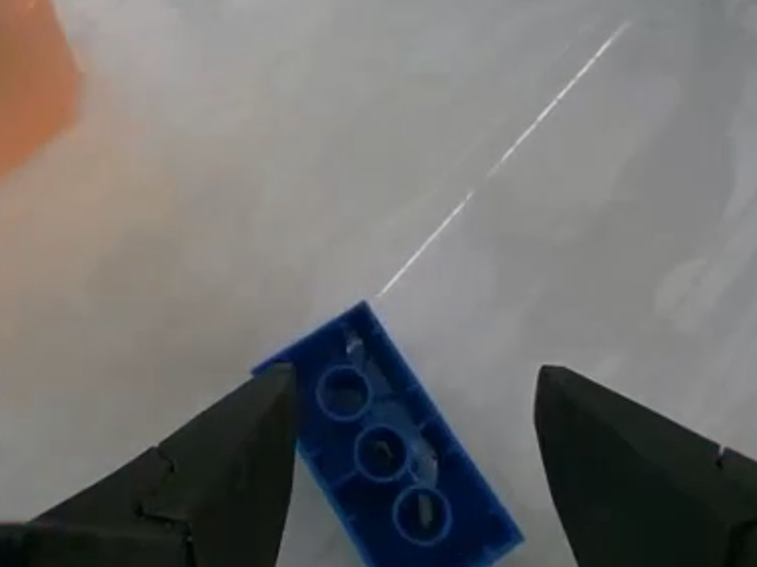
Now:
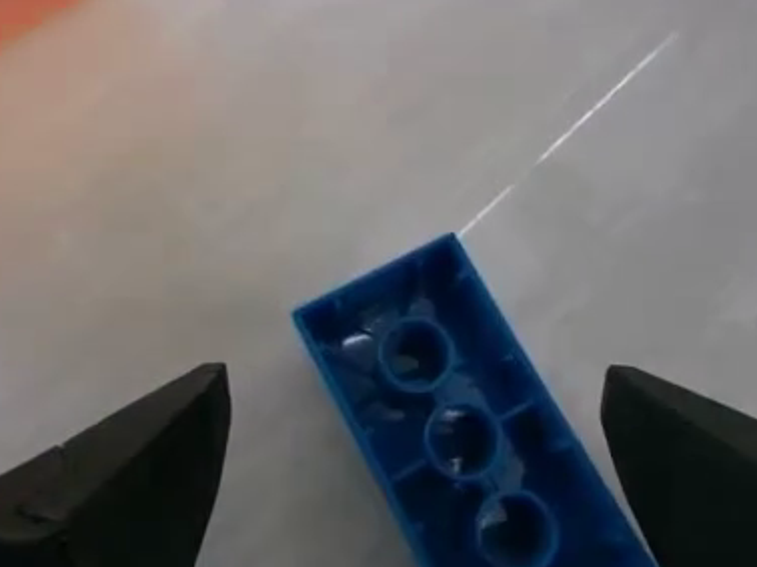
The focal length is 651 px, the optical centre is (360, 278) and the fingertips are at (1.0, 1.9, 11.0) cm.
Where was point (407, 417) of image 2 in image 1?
[342, 439]
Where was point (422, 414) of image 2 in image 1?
[352, 436]
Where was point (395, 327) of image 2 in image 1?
[328, 374]
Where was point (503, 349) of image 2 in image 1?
[406, 383]
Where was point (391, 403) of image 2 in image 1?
[331, 429]
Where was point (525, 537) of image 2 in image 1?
[429, 518]
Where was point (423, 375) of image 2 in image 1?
[355, 406]
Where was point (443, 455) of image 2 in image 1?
[367, 466]
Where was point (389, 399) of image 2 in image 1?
[330, 426]
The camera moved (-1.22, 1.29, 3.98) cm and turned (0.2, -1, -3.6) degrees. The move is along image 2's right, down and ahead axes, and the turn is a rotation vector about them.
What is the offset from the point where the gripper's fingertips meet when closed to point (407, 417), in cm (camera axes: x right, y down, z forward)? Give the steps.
Match in image 1: (342, 439)
Lens distortion: small
Without the rotation = (342, 439) rotated by (-0.2, 1, 3.6) degrees = (343, 440)
Disparity in x = 343 - 407 = -64 px
Pixels from centre = 343 - 360 = -17 px
Depth = (focal length · move right - pixels from centre · move ahead) / disparity = (651 · (-1.22) - (-17) · 3.98) / (-64) = (-794.22 - (-67.66)) / (-64) = -726.56 / (-64) = 11.4 cm
Right of the camera = (x - centre x) · depth / focal length = (407 - 360) · 11.4 / 651 = 0.8 cm
Down from the camera = (y - centre y) · depth / focal length = (417 - 278) · 11.4 / 651 = 2.4 cm
Offset = (right, down, depth) - fingertips = (0.8, 2.4, 11.4) - (1.0, 1.9, 11.0) = (-0.2, 0.5, 0.4) cm
Between the fingers? yes
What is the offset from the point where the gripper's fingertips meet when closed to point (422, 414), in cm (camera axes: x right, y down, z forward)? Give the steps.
Match in image 1: (352, 436)
Lens distortion: small
Without the rotation = (352, 436) rotated by (-0.2, 1, 3.6) degrees = (353, 438)
Disparity in x = 353 - 422 = -69 px
Pixels from centre = 353 - 360 = -7 px
Depth = (focal length · move right - pixels from centre · move ahead) / disparity = (651 · (-1.22) - (-7) · 3.98) / (-69) = (-794.22 - (-27.86)) / (-69) = -766.36 / (-69) = 11.1 cm
Right of the camera = (x - centre x) · depth / focal length = (422 - 360) · 11.1 / 651 = 1.1 cm
Down from the camera = (y - centre y) · depth / focal length = (414 - 278) · 11.1 / 651 = 2.3 cm
Offset = (right, down, depth) - fingertips = (1.1, 2.3, 11.1) - (1.0, 1.9, 11.0) = (0.1, 0.4, 0.1) cm
Between the fingers? yes
